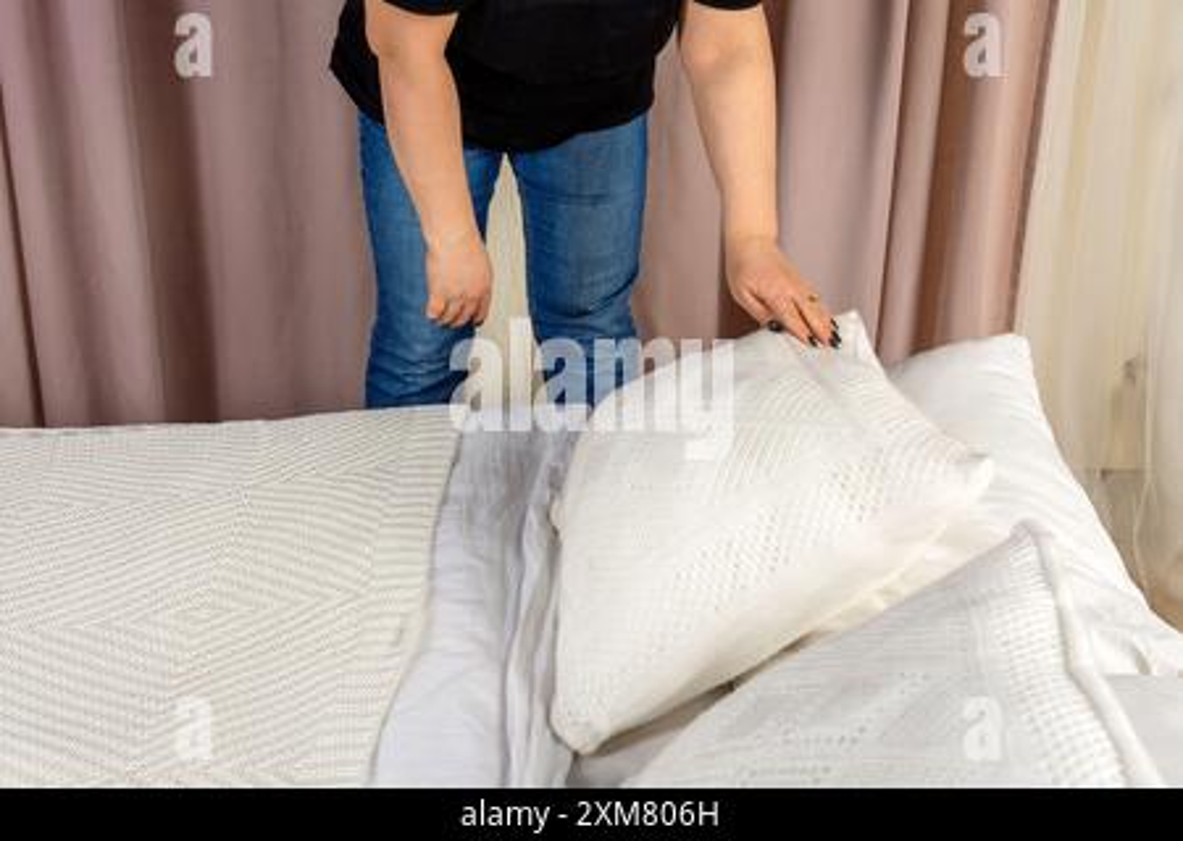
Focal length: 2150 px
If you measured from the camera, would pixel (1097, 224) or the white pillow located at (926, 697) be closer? The white pillow located at (926, 697)
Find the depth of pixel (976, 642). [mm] Around 1999 mm
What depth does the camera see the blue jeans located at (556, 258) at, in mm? Around 3067 mm
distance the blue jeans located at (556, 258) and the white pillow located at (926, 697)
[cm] Around 127.1 cm
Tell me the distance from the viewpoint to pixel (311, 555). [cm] Around 240.3 cm
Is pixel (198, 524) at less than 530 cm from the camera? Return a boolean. True
